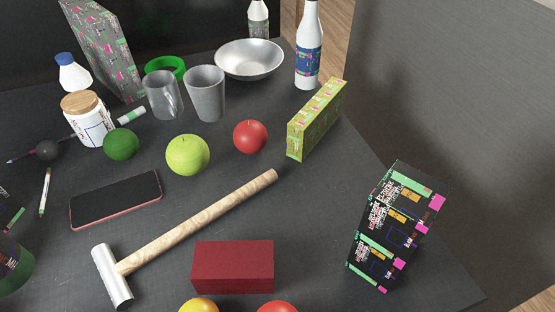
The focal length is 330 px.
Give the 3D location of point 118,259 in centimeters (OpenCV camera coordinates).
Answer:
(-25.9, 16.8, 53.3)

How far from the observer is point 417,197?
0.375 m

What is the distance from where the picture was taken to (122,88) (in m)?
0.762

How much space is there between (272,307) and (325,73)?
6.709 feet

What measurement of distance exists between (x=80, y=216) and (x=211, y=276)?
0.291m

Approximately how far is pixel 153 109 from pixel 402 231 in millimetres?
592

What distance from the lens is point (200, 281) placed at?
45.4 cm

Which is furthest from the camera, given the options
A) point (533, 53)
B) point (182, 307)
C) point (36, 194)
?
point (36, 194)

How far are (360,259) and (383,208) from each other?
0.449 feet

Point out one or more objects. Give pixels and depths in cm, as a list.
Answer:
- box (394, 223): 37.8 cm
- battery (131, 116): 74.6 cm
- phone (114, 200): 60.0 cm
- ball (48, 150): 64.9 cm

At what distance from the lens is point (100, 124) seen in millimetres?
667

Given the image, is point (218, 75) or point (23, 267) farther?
point (218, 75)

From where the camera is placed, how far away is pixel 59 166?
2.186 ft

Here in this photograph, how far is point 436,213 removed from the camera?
1.180 feet

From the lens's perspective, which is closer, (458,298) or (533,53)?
(458,298)

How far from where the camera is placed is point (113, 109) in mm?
785

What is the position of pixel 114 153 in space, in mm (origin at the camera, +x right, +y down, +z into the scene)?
(-314, -5, 631)

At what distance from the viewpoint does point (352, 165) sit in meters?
0.662
